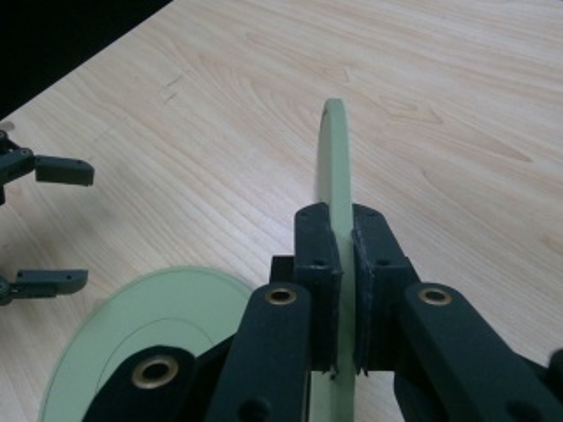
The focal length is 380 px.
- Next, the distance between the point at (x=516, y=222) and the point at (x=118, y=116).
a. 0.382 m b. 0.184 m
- a. 0.382 m
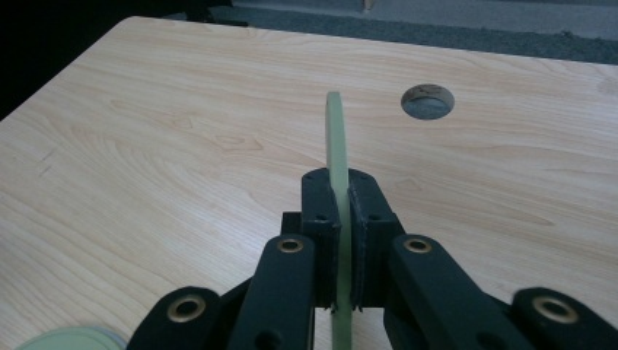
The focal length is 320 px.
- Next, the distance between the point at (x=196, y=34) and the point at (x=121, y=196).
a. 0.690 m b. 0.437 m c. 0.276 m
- c. 0.276 m
